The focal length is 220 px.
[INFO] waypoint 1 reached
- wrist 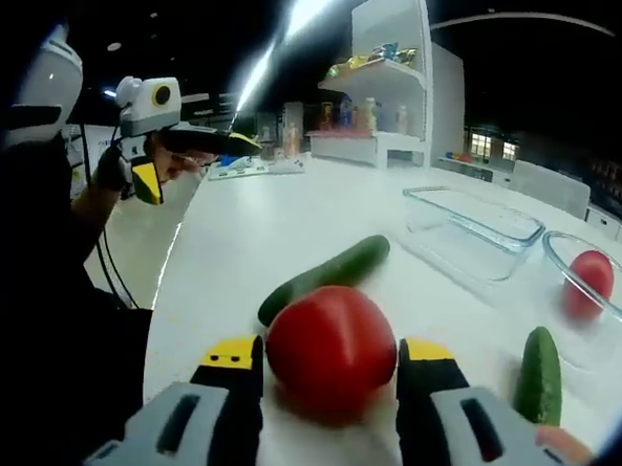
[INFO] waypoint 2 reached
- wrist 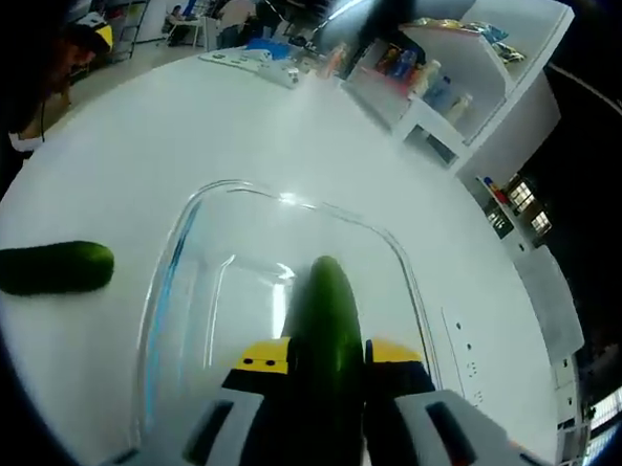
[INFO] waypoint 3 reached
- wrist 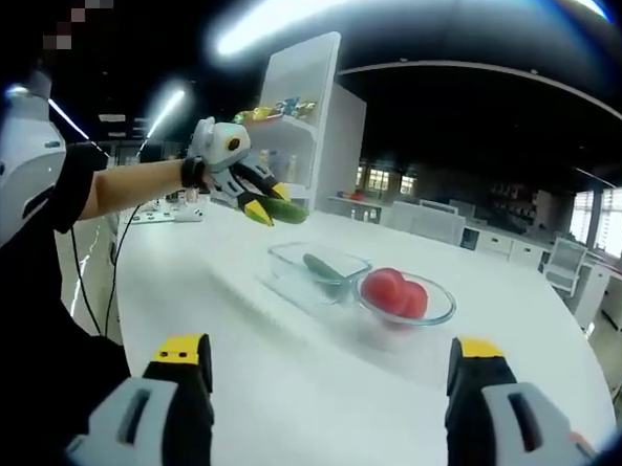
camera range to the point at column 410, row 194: 361 centimeters.
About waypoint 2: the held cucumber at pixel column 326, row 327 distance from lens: 10 centimeters.
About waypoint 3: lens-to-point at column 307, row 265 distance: 50 centimeters.
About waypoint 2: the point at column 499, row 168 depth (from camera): 201 centimeters.
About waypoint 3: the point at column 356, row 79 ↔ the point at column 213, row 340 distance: 402 centimeters.
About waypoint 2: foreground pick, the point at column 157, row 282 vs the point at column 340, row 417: The point at column 340, row 417.
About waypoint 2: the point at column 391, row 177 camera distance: 40 centimeters.
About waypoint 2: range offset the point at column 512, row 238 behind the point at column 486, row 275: 108 centimeters.
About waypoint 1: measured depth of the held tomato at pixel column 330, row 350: 8 centimeters.
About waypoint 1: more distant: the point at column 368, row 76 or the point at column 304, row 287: The point at column 368, row 76.
